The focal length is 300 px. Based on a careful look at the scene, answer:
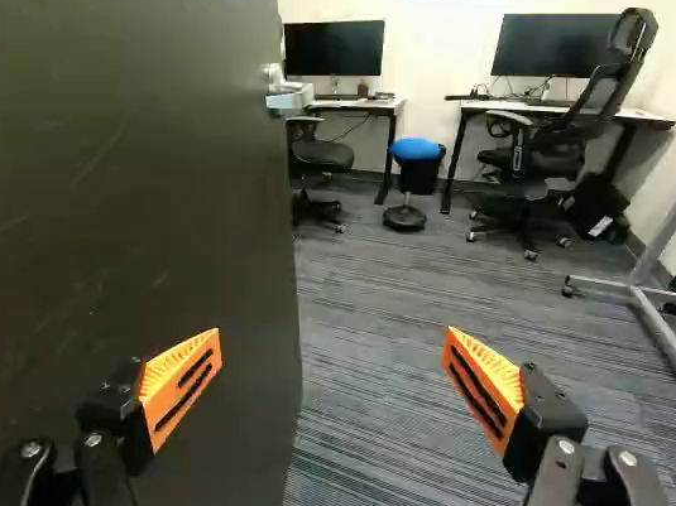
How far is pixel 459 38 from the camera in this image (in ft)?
7.841

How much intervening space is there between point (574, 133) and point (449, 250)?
86.7 centimetres

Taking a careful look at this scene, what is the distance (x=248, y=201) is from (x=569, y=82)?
276.2cm

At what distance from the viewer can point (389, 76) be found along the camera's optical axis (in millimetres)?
2653

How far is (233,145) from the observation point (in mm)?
390

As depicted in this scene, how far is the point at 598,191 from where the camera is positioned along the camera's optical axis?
2265 mm

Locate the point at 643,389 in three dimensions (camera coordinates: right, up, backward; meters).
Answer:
(1.181, -0.527, -1.156)

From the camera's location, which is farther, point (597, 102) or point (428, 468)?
point (597, 102)

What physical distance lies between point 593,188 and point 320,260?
6.954ft

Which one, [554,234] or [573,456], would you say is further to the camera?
[554,234]

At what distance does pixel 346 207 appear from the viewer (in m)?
2.576

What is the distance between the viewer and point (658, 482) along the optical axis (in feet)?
0.293

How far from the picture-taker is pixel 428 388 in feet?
3.753

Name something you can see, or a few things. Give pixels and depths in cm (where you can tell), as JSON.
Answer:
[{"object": "silver handle", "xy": [289, 96], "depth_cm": 48.9}, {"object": "blue stool", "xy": [417, 152], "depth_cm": 189.0}, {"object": "office chair", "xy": [541, 141], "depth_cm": 168.9}, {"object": "dark door", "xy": [99, 181]}]

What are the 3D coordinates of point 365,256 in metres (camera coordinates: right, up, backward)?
(0.174, -0.023, -1.925)

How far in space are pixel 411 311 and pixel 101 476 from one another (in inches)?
59.37

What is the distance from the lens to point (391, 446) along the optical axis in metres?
0.957

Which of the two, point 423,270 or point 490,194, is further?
point 490,194
